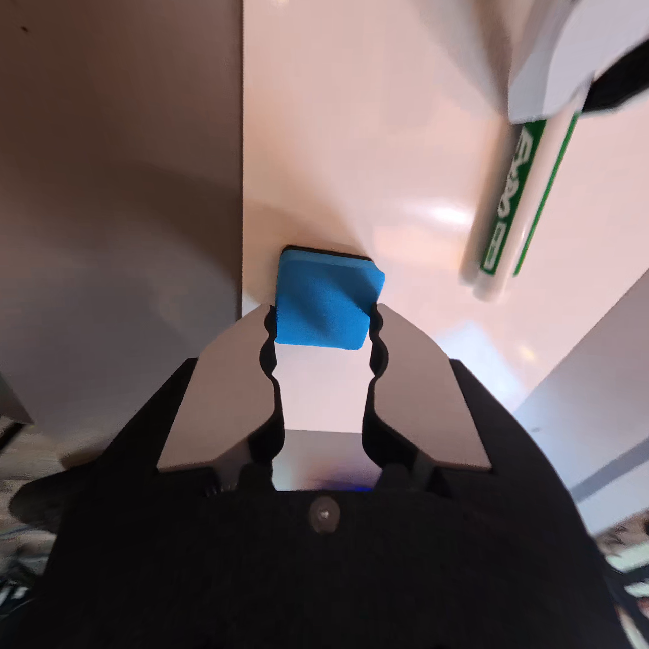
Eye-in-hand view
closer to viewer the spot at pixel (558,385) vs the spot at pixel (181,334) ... The spot at pixel (181,334)
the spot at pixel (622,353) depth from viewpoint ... 0.204 m
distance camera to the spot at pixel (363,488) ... 0.311 m
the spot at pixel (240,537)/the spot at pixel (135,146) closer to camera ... The spot at pixel (240,537)
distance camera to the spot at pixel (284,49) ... 0.098 m
